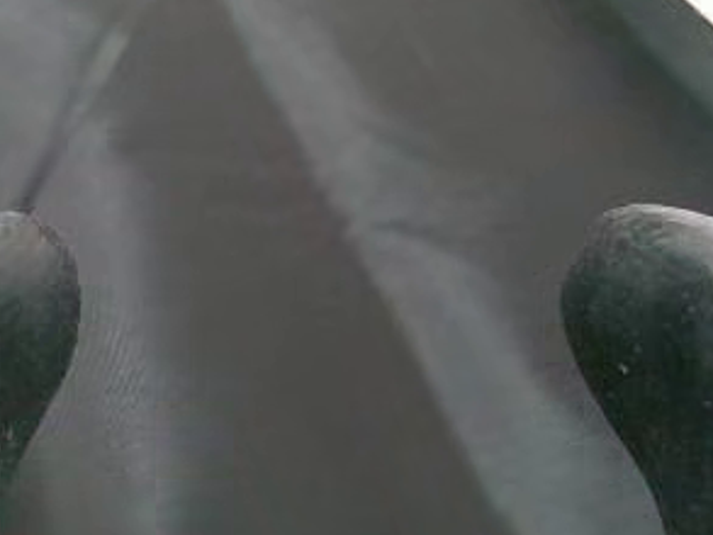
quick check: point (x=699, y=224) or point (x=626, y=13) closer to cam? Point (x=699, y=224)
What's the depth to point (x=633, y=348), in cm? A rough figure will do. ~9 centimetres
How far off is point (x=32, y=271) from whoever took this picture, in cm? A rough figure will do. ~9 centimetres
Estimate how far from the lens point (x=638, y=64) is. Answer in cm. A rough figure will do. ~27 centimetres
